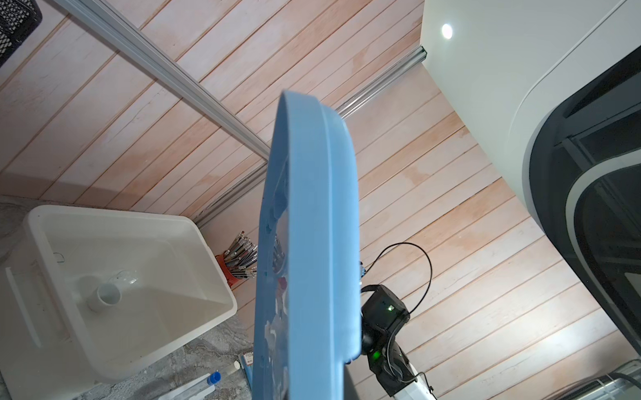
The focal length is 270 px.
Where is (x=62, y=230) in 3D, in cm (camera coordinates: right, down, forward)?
(-37.2, 4.2, 39.2)

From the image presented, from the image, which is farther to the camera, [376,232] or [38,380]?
[376,232]

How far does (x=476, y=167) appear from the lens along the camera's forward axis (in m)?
0.882

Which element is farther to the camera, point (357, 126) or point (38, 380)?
point (357, 126)

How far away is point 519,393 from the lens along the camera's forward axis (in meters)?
0.761

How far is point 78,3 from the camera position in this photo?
1.073ft

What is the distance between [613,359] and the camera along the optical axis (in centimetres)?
72.5

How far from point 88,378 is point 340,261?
1.344 ft

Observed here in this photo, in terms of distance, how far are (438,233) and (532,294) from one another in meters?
0.310

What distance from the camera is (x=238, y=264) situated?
31.45 inches

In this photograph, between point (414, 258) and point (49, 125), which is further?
point (414, 258)

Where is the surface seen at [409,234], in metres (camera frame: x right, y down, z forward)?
(0.290, 0.111, 0.894)

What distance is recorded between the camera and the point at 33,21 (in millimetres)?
219

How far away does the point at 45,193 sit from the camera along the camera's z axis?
0.535m

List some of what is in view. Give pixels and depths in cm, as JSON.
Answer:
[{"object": "big blue lid", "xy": [308, 267], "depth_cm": 6.5}, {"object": "small white bowl", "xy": [107, 297], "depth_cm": 51.0}]

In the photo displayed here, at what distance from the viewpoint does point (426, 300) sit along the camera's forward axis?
0.857 m

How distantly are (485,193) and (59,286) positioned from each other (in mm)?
1001

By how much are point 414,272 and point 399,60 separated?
64.2 centimetres
